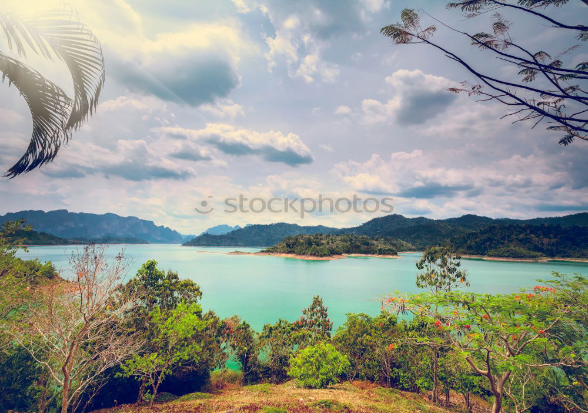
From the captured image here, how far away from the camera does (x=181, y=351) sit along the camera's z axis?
1323 cm

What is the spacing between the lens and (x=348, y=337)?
16078mm

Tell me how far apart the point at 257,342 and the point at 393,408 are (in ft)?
33.9

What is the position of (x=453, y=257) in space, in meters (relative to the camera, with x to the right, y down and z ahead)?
(9.86, 3.15, 14.59)

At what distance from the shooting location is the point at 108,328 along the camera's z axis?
13.1 meters

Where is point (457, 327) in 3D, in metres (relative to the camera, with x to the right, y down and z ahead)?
(6.44, 4.77, 9.30)

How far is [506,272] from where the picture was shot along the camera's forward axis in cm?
6306

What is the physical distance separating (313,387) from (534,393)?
10.8m

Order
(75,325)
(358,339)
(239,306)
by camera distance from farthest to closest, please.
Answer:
1. (239,306)
2. (358,339)
3. (75,325)

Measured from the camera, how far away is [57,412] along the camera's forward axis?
1000 cm

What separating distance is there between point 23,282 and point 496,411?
74.3 ft

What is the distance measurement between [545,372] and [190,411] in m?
16.2

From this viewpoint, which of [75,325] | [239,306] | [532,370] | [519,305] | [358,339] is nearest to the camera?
[75,325]

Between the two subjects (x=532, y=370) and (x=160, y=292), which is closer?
(x=532, y=370)

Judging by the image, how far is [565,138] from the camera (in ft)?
14.3

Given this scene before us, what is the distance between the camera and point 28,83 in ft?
13.9

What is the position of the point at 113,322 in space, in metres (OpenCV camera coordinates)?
(-10.14, 6.53, 13.24)

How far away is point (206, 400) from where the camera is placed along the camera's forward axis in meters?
10.3

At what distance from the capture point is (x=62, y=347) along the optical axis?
26.7ft

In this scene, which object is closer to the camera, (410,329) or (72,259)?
(72,259)

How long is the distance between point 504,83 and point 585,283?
13.8 metres

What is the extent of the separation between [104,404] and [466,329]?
691 inches

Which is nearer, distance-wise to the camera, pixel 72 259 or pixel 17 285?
pixel 72 259
